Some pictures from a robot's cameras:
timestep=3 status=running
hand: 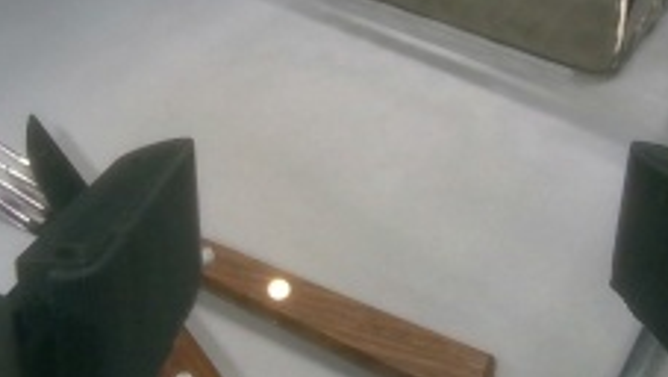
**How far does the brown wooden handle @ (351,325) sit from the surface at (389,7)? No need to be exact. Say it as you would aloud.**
sixteen centimetres

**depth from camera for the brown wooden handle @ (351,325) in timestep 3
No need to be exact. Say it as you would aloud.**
eighteen centimetres

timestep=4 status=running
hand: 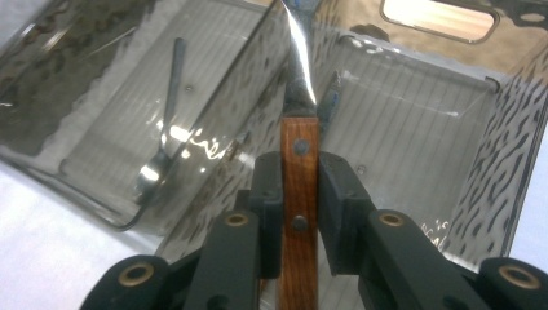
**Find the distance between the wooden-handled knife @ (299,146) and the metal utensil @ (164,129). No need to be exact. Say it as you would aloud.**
twenty-two centimetres

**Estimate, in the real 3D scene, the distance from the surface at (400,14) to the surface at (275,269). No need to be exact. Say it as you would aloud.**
twenty-six centimetres

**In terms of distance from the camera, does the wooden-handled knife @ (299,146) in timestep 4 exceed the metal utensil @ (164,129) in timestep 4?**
no

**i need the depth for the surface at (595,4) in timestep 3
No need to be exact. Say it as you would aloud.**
twenty-one centimetres

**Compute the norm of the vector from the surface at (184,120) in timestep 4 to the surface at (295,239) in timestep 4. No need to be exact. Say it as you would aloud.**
twenty-one centimetres

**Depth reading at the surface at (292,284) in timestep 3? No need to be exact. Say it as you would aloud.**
nineteen centimetres

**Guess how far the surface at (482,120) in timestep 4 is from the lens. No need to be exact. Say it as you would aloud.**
twenty-four centimetres

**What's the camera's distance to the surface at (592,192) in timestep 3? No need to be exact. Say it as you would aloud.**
twenty centimetres

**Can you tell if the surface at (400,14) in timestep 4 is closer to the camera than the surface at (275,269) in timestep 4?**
no

